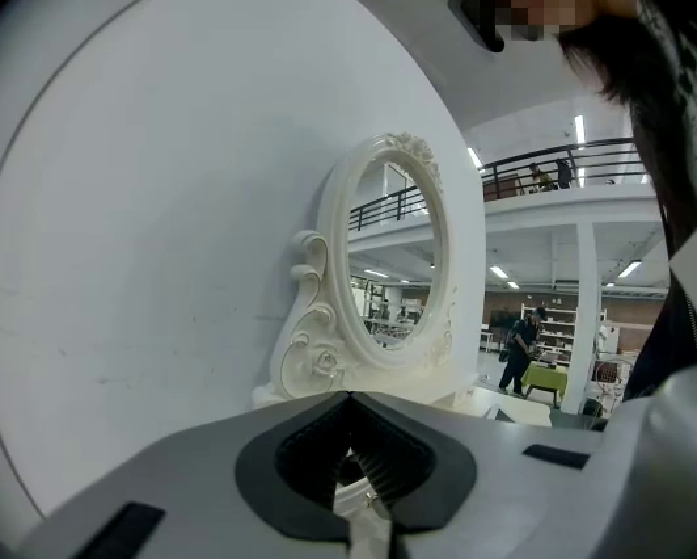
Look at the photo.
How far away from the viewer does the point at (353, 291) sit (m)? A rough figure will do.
0.40 m.
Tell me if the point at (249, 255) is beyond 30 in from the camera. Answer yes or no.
No.
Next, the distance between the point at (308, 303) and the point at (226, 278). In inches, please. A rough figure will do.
6 in.
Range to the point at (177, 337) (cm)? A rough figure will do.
26 cm.
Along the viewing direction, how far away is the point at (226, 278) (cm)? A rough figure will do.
31 cm.
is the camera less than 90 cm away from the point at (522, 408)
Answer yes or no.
Yes.
